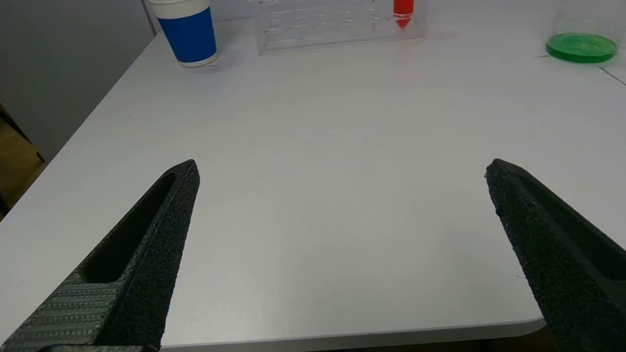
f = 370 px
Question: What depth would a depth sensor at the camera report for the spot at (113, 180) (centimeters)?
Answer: 35.3 centimeters

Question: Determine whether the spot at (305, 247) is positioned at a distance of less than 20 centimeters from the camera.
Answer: no

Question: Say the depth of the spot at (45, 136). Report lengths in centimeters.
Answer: 92.9 centimeters

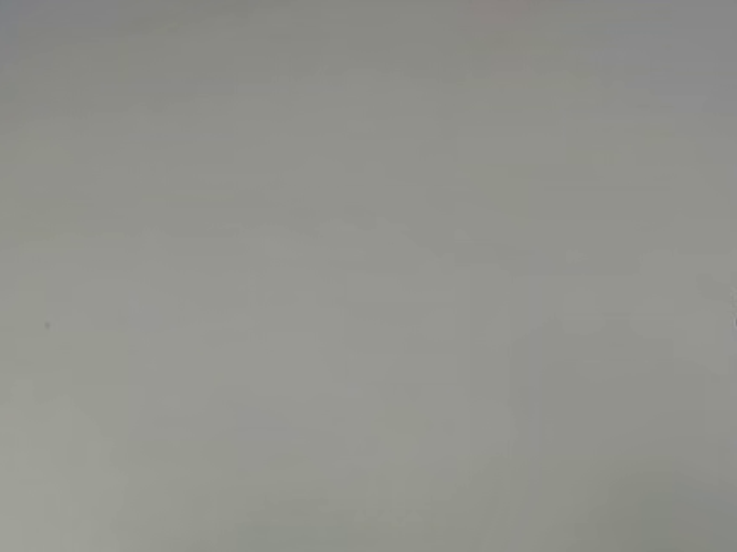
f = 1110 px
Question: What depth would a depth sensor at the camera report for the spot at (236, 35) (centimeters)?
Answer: 45.7 centimeters

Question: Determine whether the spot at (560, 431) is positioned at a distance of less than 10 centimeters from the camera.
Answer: no

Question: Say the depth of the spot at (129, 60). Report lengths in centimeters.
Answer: 44.3 centimeters

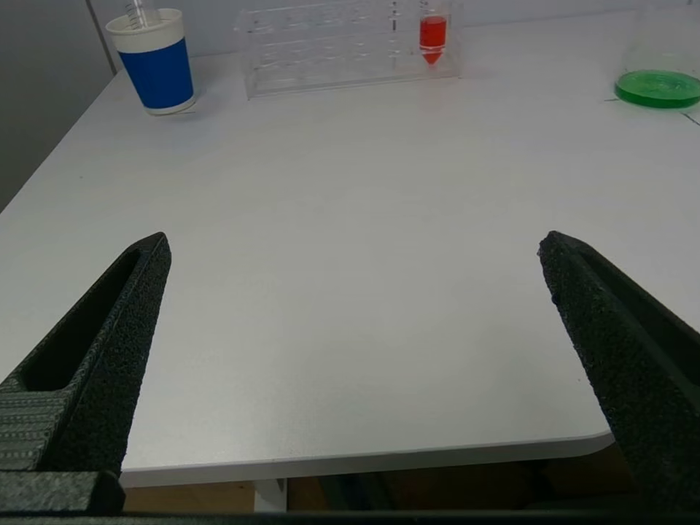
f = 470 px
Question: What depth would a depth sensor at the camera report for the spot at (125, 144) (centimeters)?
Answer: 47.4 centimeters

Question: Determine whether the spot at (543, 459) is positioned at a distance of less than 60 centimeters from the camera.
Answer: yes

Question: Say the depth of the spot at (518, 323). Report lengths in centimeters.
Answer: 27.3 centimeters

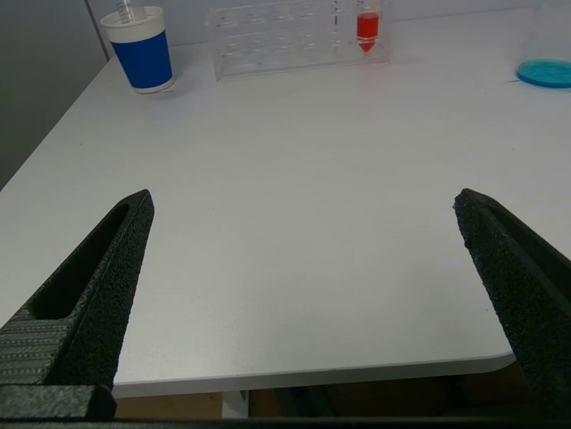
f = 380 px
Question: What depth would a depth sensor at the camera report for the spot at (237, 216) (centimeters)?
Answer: 32.3 centimeters

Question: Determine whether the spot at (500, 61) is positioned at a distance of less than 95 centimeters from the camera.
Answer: yes

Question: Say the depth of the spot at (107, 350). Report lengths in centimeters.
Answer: 8.6 centimeters

